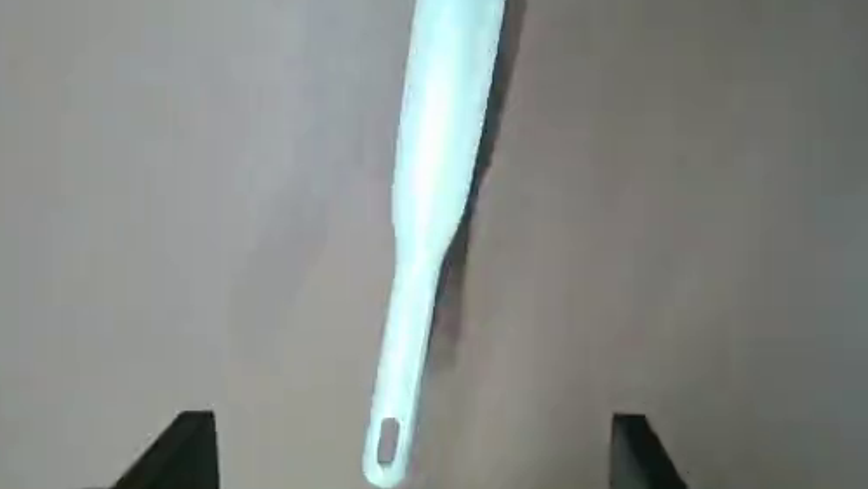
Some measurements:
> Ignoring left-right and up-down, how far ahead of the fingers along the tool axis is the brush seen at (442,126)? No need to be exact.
17 cm
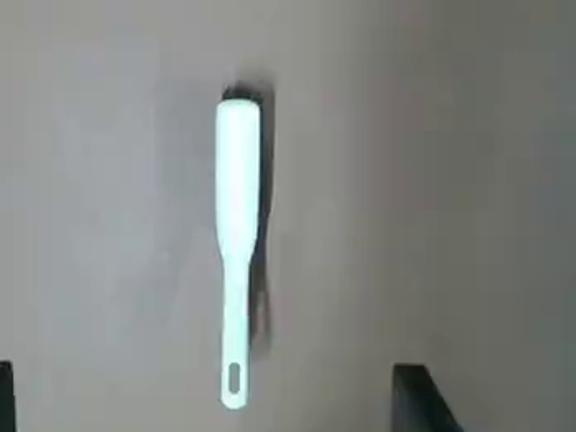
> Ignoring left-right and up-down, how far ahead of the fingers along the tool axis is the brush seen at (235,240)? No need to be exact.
42 cm
